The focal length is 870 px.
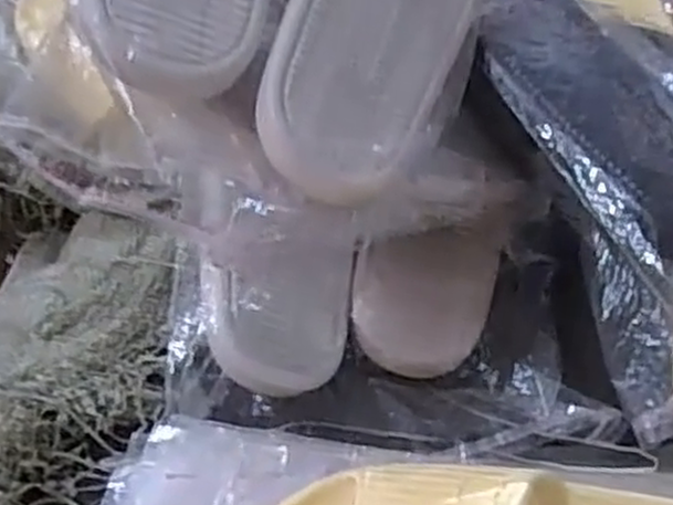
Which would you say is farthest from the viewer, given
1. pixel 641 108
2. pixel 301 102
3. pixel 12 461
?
pixel 641 108

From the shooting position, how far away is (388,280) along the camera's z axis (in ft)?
1.753

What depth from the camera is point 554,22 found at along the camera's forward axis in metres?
0.563

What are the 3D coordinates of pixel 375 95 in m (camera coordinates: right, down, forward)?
(0.021, -0.079, 0.447)

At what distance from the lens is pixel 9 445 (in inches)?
18.44

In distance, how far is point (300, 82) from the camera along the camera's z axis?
1.397 feet

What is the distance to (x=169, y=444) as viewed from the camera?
0.451 m

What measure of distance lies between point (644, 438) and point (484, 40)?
256mm

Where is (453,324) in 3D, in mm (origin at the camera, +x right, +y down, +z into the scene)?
(73, 45, 532)

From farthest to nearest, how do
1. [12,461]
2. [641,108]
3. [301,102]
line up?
[641,108], [12,461], [301,102]

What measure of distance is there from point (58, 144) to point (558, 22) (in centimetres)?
33.2

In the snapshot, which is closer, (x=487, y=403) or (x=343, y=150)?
(x=343, y=150)

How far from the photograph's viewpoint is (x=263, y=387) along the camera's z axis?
1.567 ft

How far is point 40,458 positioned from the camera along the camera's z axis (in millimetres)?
477

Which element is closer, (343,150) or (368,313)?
(343,150)

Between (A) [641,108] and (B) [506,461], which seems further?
(A) [641,108]

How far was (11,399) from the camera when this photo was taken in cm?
48.2

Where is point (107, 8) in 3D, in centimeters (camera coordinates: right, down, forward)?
(-9.9, -10.7, 40.5)

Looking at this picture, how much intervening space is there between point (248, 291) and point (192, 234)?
8.6cm

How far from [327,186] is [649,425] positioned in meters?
0.212

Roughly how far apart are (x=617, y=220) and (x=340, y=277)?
16.9 centimetres

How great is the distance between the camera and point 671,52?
62.5 centimetres

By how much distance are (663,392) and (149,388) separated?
0.292m
